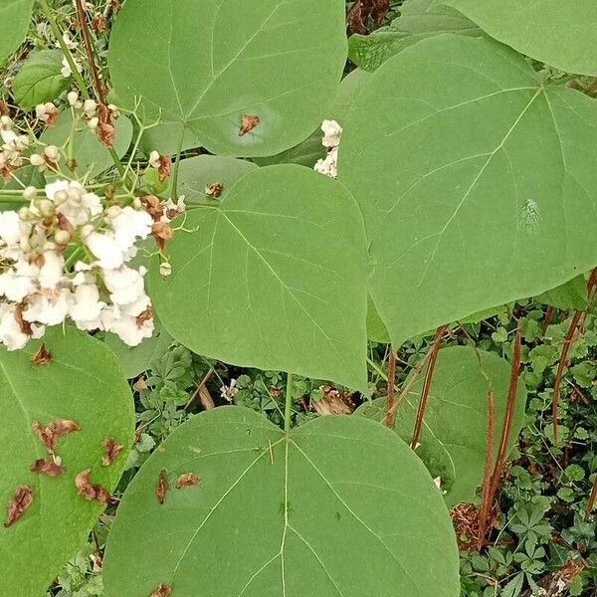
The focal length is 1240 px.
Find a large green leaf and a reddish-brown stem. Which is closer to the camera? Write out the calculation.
Large green leaf: at (273, 277), depth ≈ 73.6 cm
Reddish-brown stem: at (508, 415), depth ≈ 92.0 cm
Depths: 73.6 < 92.0
Closer to the camera: large green leaf
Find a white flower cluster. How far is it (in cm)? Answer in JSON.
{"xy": [331, 148], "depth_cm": 87.0}
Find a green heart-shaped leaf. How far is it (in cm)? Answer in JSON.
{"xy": [283, 514], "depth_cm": 79.6}
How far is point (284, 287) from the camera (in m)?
0.732
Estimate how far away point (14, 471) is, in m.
0.726
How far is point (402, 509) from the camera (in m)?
0.778
